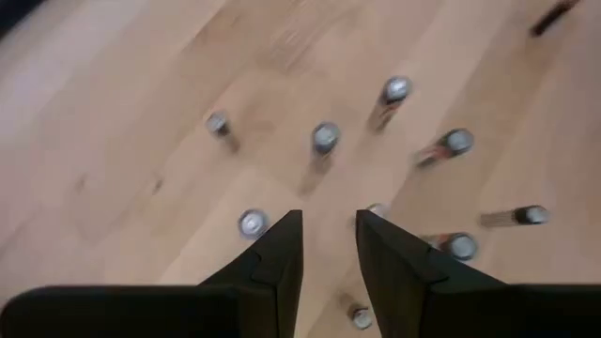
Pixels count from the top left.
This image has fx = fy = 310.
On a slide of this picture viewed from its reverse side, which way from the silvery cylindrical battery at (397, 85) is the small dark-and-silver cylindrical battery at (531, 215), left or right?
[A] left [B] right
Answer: [A]
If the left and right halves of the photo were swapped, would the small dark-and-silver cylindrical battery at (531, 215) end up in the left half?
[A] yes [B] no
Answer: [A]
